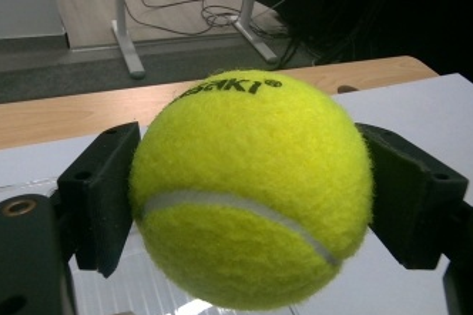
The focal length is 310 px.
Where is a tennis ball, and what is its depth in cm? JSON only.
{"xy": [251, 177], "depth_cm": 7.0}
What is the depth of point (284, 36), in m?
1.997
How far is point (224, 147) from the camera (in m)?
0.072
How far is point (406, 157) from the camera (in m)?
0.084
